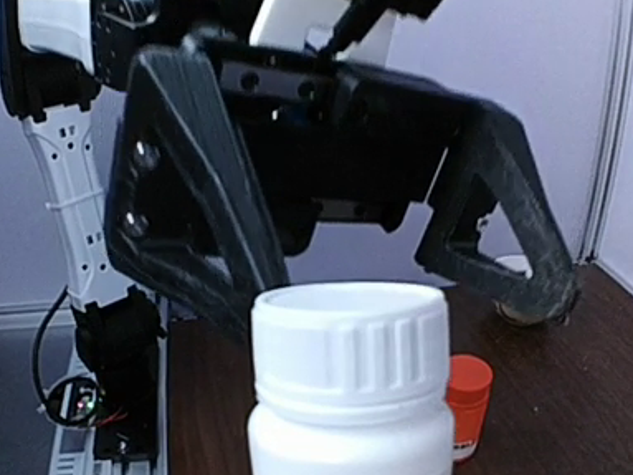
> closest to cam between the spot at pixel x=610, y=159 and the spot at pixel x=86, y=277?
spot at pixel x=86, y=277
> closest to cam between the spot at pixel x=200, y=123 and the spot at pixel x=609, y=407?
spot at pixel x=200, y=123
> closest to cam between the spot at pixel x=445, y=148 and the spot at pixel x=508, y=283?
spot at pixel x=508, y=283
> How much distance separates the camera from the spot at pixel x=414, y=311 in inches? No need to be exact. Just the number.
3
